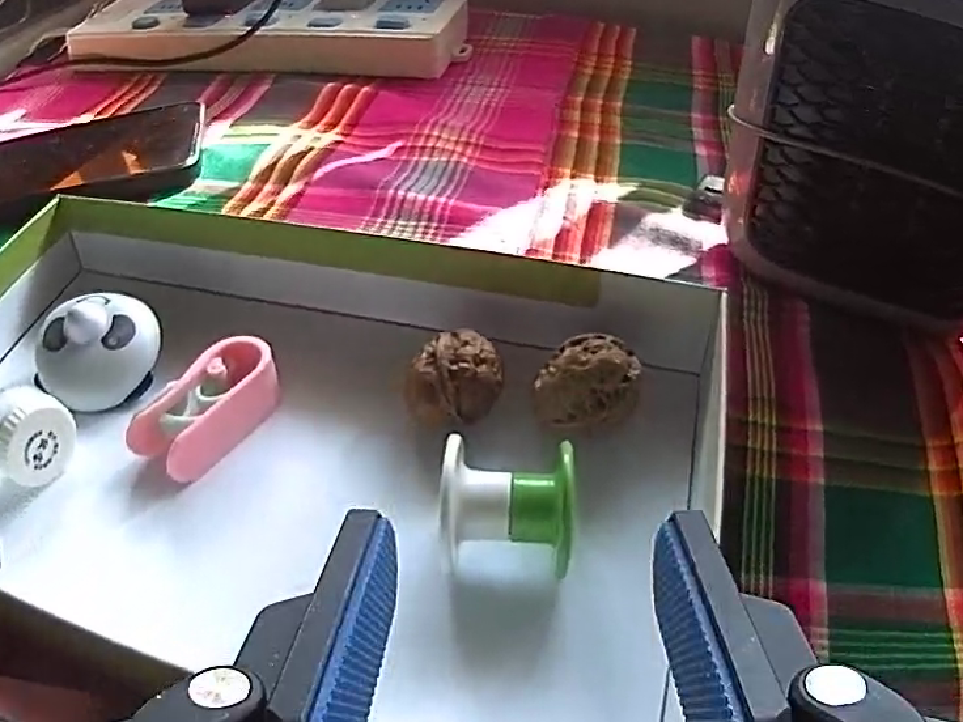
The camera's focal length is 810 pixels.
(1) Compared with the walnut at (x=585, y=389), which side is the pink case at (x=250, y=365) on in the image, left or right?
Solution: left
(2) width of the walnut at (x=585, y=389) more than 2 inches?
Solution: no
